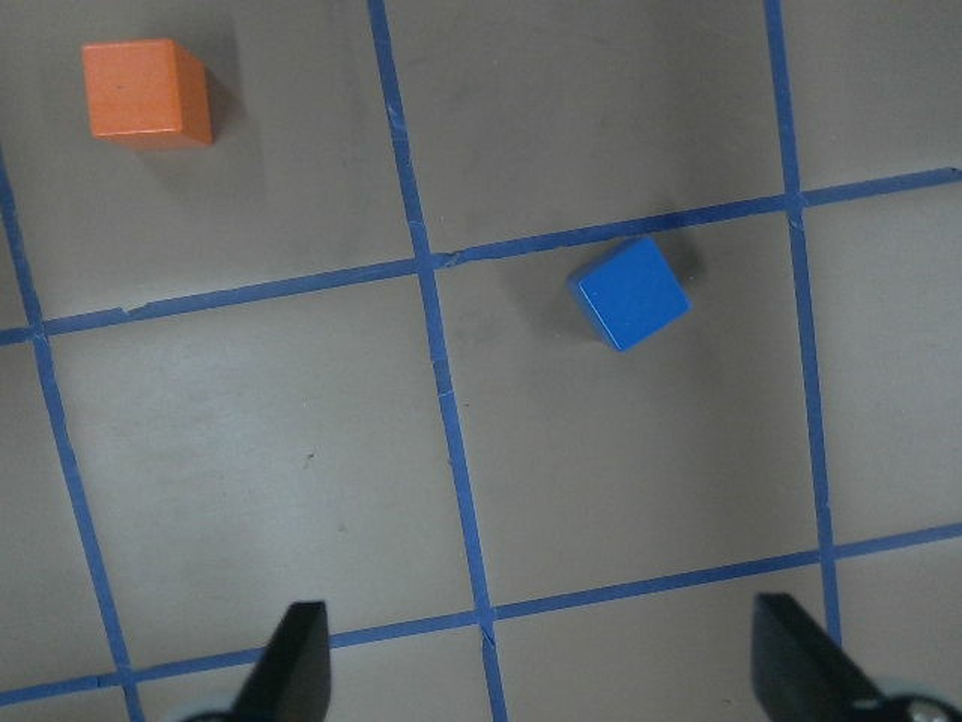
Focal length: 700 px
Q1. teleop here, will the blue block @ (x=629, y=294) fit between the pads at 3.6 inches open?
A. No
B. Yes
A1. B

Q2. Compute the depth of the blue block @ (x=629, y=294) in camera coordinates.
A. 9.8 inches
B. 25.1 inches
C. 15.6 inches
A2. C

